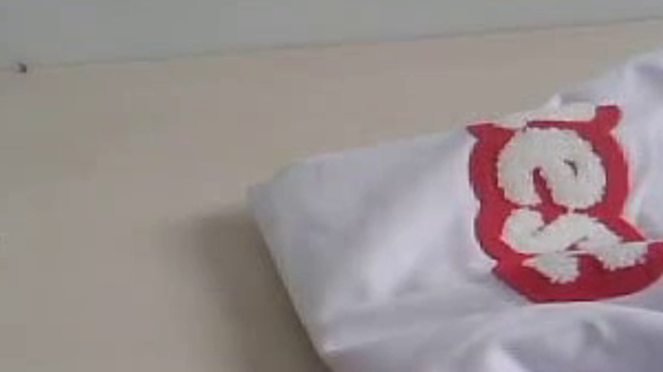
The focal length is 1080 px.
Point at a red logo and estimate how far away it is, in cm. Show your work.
Position in the image: (551, 183)
Endpoints: (477, 225), (628, 193)
Size in the image = sqrt((628 - 477)^2 + (225 - 193)^2) = 154 px
Real size: about 6.8 cm
Distance from the camera = focal length * real size / size in the image = 1080 * 6.8 / 154 = 47.7 cm
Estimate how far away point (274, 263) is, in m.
0.480
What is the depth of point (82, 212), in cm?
53.4
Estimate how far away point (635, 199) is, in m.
0.458
